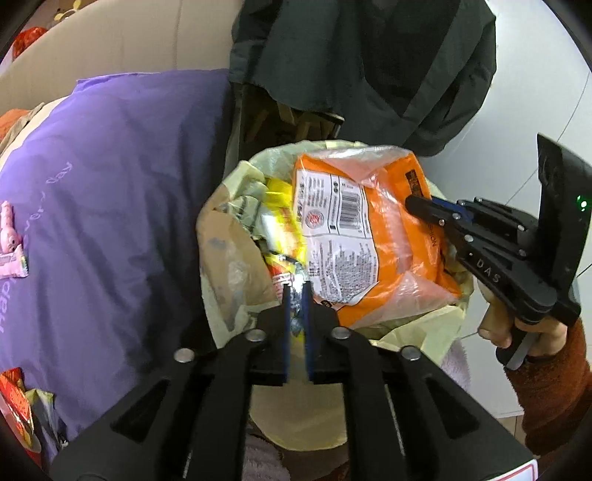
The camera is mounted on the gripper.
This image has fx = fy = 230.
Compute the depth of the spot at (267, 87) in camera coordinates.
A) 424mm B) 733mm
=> A
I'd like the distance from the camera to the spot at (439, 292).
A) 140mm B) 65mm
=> A
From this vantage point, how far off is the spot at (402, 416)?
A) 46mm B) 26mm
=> A
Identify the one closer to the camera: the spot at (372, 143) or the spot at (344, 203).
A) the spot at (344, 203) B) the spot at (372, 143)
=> A
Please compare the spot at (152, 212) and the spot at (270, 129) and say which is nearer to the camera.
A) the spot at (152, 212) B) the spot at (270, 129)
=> A
